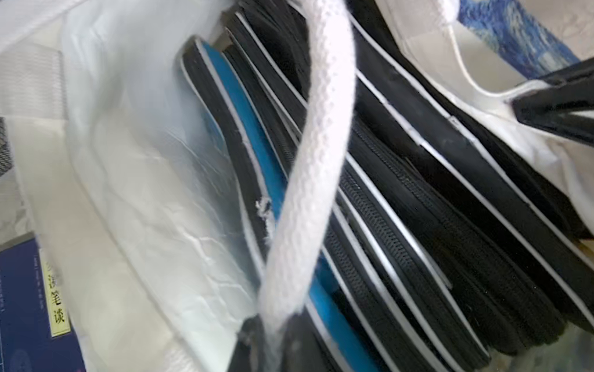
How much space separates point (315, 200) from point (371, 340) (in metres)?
0.141

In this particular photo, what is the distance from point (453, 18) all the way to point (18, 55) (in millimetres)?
196

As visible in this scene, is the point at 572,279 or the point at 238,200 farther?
the point at 238,200

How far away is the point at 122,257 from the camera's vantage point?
18.6 cm

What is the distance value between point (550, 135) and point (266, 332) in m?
0.167

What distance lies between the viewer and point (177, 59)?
0.887 ft

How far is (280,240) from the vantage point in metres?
0.095

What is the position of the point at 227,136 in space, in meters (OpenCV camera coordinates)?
(-0.046, -0.032, 0.250)

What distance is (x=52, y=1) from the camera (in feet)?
0.429

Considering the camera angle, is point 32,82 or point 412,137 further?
point 412,137

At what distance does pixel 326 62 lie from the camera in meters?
0.088

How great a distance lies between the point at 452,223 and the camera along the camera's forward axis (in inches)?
8.85

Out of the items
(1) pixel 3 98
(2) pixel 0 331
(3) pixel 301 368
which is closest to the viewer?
(3) pixel 301 368

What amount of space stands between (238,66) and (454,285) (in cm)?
18.7

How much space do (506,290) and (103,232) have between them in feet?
0.676

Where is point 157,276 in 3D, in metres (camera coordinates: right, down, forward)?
(-0.065, 0.037, 0.186)

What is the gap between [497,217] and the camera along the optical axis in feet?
0.741

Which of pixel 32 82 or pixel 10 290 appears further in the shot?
pixel 10 290

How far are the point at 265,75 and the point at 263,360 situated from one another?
20.3 cm

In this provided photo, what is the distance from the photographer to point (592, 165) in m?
0.181

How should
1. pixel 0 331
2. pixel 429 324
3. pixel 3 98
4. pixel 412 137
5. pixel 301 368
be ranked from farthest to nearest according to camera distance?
1. pixel 0 331
2. pixel 412 137
3. pixel 429 324
4. pixel 3 98
5. pixel 301 368

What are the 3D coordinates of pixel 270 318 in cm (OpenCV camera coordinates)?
(-0.6, 2.7, 9.3)

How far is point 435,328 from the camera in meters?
0.208
